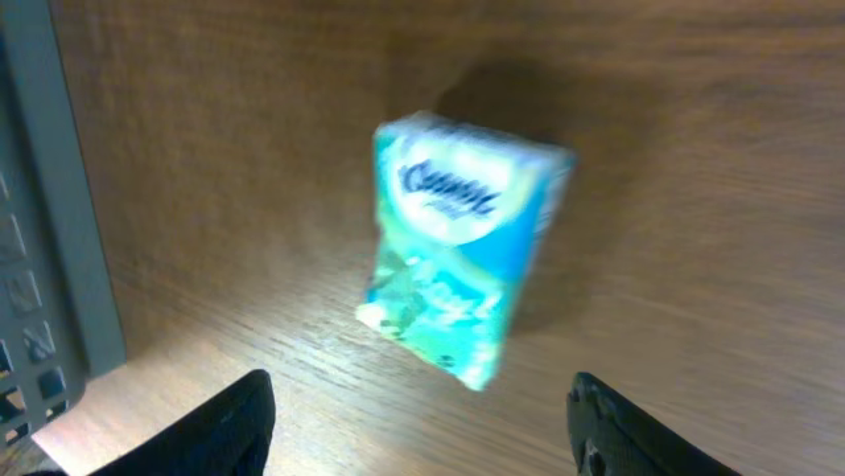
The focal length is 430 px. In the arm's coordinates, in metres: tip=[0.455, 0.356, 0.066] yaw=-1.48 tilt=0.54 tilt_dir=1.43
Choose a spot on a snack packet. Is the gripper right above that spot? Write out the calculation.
Snack packet: at (470, 183)
Where the gripper would land: (480, 325)
Error right in the image ≈ -0.004 m
Error up in the image ≈ 0.041 m
Image right, in the arm's axes = (cos(yaw), sin(yaw)) = (cos(-1.48), sin(-1.48)) = (0.091, -0.996)
Image up, in the arm's axes = (-sin(yaw), cos(yaw)) = (0.996, 0.091)
Move = error right × image right + error up × image up = -0.004 × (0.091, -0.996) + 0.041 × (0.996, 0.091) = (0.040, 0.008) m
Goal = tip + move = (0.455, 0.356) + (0.040, 0.008) = (0.495, 0.364) m
Distance to move = √(0.040² + 0.008²) = 0.041 m
Lined up (within 0.02 m)? 0.041 ≥ 0.02, so no
